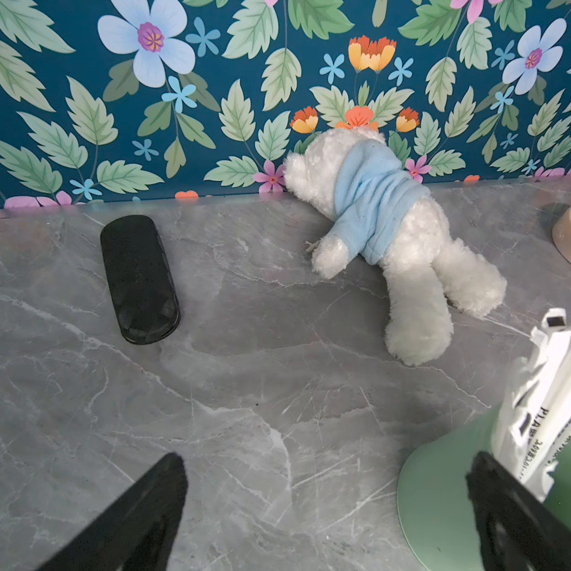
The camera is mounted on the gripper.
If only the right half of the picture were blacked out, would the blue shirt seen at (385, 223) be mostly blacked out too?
yes
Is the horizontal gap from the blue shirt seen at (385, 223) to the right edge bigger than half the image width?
no
